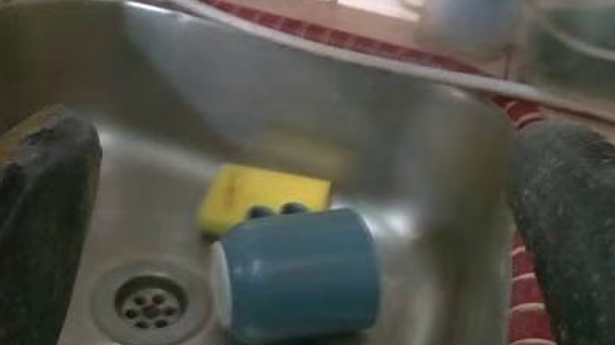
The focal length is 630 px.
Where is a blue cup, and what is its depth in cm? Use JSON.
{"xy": [294, 275], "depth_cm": 38.6}
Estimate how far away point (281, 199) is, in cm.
50.1
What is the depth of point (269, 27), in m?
0.487
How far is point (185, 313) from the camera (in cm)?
44.0
